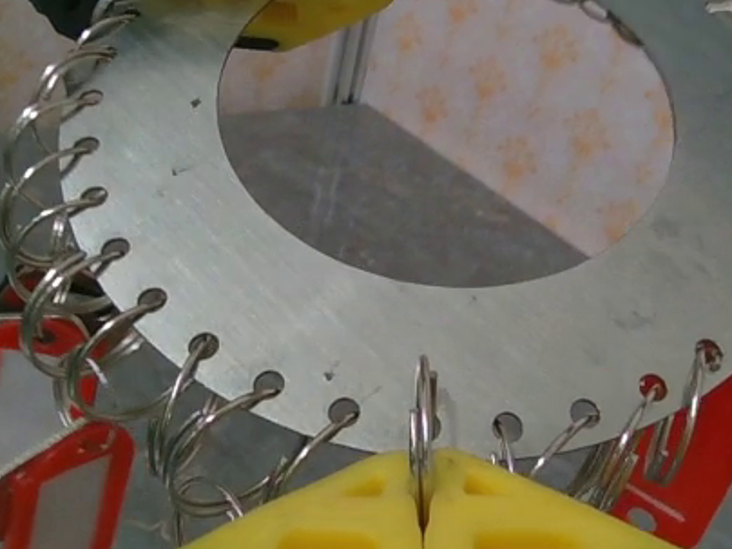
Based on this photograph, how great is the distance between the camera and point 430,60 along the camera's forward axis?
82.0 cm

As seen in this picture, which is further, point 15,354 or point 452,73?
point 452,73

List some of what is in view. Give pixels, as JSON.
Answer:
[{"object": "keyring", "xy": [296, 317]}]

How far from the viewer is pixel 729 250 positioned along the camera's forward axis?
118 mm

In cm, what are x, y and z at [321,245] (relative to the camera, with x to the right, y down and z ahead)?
(-3.6, -2.5, 60.2)

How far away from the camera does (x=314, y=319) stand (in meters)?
0.112

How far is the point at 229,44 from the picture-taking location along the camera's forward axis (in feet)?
0.465

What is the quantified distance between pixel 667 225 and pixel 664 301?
0.050ft

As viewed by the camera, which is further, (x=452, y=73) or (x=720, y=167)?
(x=452, y=73)

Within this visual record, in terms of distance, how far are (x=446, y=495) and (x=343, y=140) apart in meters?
0.729

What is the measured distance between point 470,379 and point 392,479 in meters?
0.027

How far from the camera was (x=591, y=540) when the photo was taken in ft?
0.225

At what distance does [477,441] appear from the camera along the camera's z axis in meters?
0.103

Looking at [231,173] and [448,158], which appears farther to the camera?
[448,158]

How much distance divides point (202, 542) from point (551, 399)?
5.6cm

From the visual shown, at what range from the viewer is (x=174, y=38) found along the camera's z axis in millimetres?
141

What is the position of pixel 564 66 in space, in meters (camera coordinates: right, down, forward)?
(0.197, -0.207, 0.677)

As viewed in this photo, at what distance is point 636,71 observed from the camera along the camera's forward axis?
61.7 centimetres
